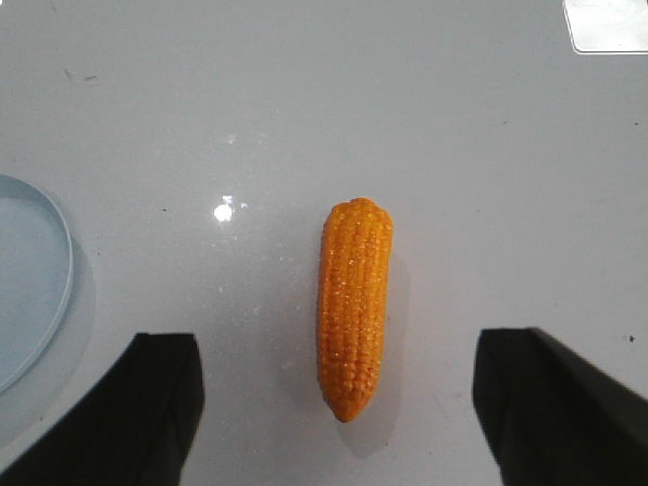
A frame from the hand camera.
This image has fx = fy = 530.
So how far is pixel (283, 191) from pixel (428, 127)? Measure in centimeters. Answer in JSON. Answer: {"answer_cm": 12.7}
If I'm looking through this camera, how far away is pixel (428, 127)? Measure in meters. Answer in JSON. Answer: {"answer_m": 0.423}
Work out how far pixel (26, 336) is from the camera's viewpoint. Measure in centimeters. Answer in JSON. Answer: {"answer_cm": 36.1}
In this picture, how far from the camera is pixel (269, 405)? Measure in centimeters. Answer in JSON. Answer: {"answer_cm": 33.5}
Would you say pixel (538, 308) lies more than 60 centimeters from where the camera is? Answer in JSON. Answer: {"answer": false}
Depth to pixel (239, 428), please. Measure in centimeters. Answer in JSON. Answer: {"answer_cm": 33.0}
